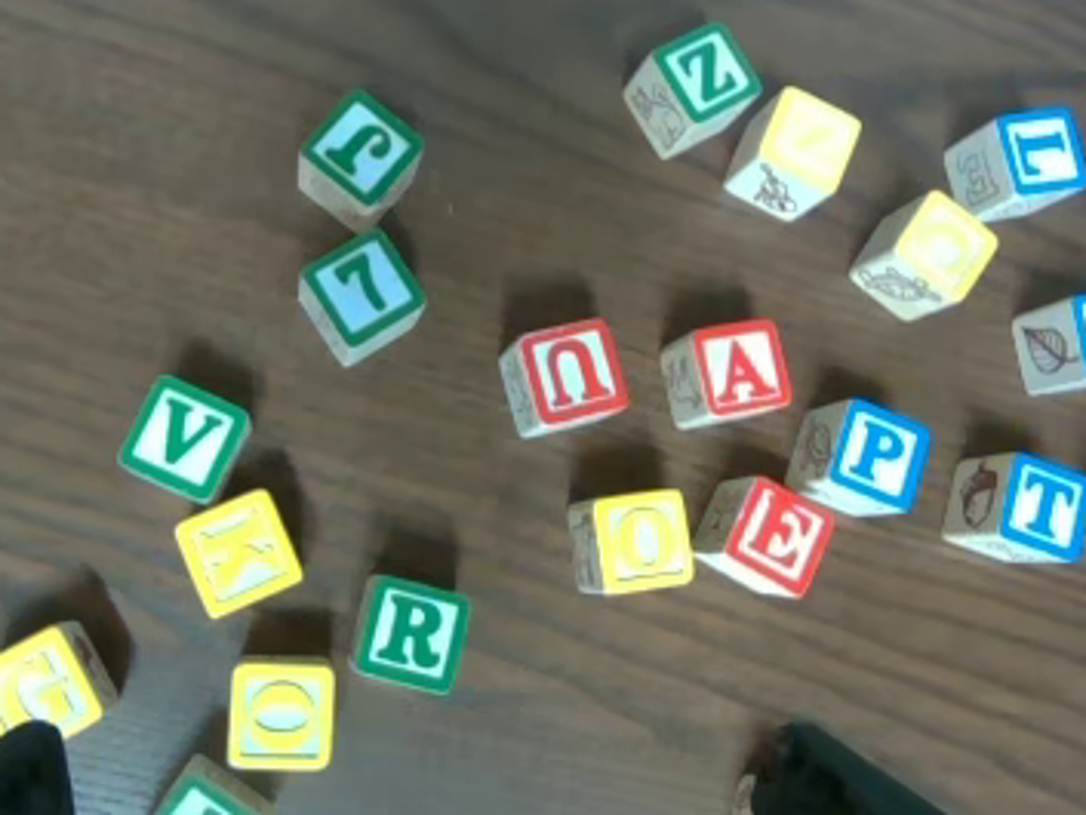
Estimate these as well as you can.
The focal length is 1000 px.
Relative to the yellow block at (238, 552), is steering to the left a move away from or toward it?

Toward

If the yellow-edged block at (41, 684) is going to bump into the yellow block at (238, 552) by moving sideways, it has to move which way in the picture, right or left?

Right

